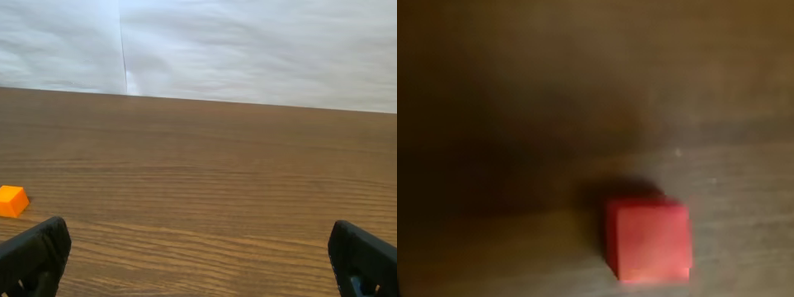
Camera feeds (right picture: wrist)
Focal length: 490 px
is the pink cube @ x=648, y=239 over 1 cm wide Yes
what depth is the pink cube @ x=648, y=239 at
I need it in cm. Roughly 17.6 cm
